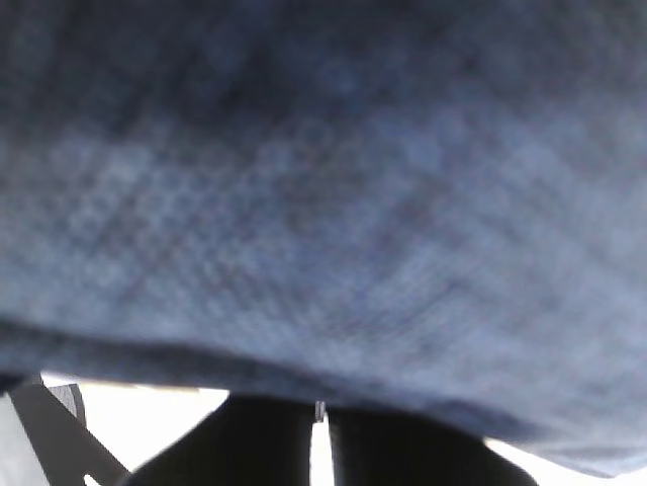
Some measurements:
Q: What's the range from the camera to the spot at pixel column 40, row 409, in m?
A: 0.357 m
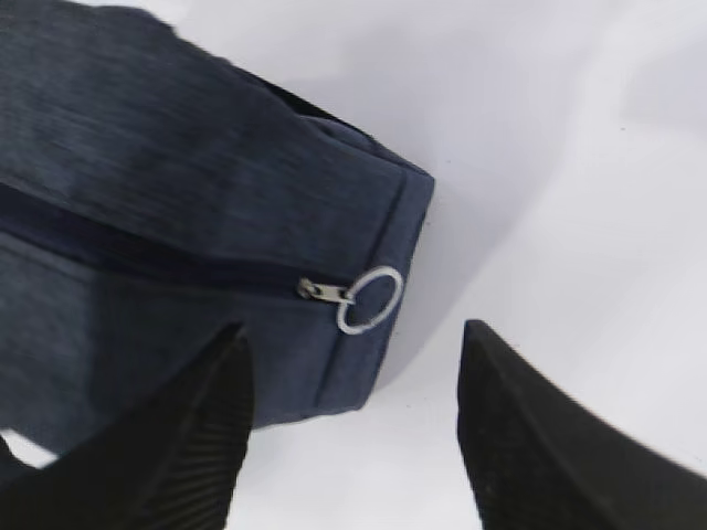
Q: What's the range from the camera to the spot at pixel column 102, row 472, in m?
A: 0.068 m
